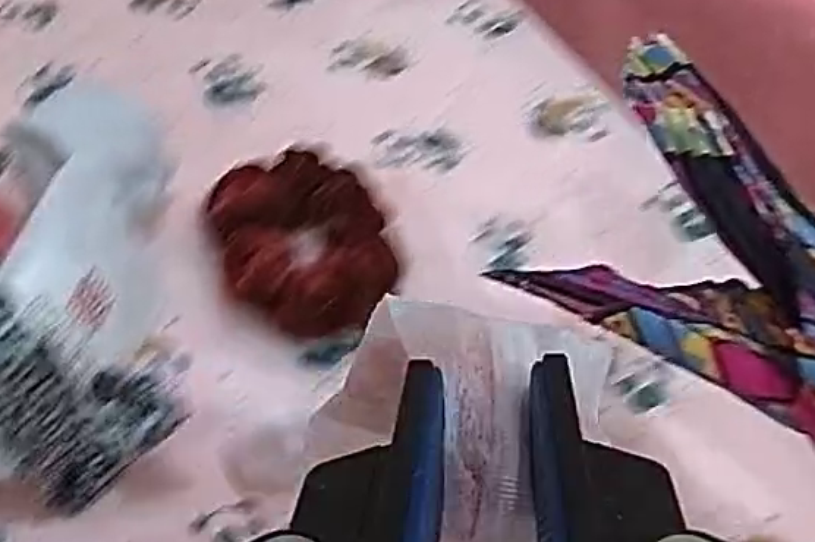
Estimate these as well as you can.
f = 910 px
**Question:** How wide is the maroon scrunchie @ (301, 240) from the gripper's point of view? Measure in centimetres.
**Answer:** 6.3 cm

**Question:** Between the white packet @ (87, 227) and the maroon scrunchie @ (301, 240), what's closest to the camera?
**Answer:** the white packet

